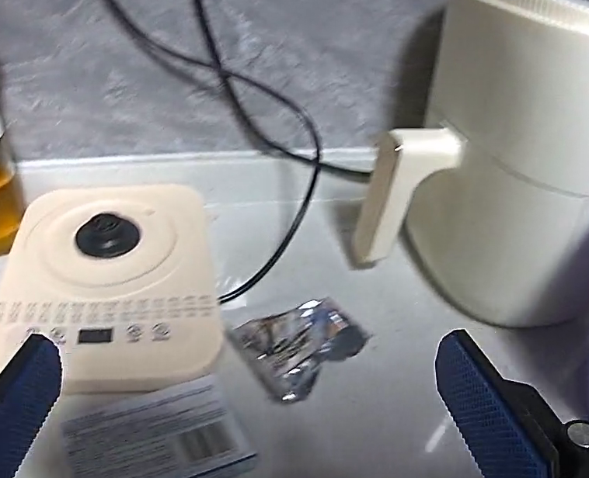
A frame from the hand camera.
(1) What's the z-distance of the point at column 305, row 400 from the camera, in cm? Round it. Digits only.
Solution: 28
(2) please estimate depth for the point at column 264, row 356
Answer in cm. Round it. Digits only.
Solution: 30
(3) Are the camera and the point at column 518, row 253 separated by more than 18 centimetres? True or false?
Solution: true
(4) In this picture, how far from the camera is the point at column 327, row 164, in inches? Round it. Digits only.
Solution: 19
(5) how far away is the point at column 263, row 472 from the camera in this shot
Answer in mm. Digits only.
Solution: 258
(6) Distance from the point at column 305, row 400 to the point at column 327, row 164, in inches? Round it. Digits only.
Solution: 10
